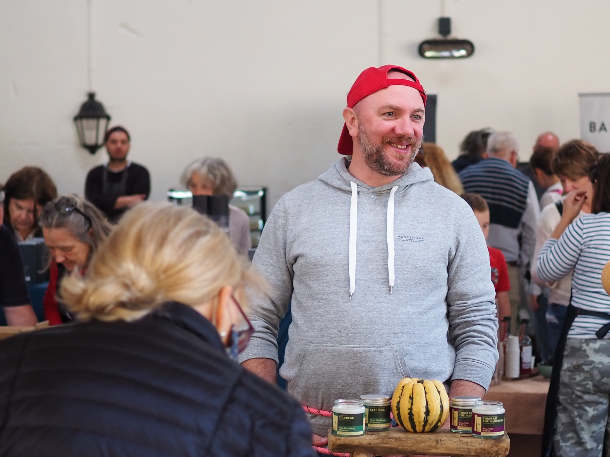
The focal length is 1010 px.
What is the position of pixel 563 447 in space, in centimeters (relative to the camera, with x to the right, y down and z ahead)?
(99, 84, 386)

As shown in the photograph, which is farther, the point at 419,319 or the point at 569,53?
the point at 569,53

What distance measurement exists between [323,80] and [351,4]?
26.1 inches

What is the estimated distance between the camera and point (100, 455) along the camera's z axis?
127 centimetres

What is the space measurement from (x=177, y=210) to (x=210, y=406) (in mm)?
327

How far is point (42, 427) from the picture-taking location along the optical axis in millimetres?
1305

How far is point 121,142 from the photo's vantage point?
7801mm

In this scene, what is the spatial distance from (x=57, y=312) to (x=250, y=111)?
4556 mm

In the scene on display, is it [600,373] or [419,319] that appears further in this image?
[600,373]

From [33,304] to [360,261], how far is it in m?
2.72

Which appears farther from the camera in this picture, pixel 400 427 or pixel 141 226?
pixel 400 427

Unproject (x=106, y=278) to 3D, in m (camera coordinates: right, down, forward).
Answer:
(-0.27, 0.07, 1.39)

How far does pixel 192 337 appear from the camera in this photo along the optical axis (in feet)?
4.51

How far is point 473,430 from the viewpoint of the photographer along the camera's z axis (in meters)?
2.13

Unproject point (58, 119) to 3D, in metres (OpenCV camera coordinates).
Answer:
(-2.04, -0.90, 8.39)

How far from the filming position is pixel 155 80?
8.31 m

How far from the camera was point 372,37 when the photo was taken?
821cm

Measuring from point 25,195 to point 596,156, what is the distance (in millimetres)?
3035

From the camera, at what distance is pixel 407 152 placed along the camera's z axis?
2.42 metres

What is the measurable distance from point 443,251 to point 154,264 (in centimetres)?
116

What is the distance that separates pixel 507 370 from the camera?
454cm

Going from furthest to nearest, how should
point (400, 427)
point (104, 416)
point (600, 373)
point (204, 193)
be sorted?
point (204, 193)
point (600, 373)
point (400, 427)
point (104, 416)

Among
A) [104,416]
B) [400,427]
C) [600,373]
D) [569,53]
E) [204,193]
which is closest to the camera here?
[104,416]
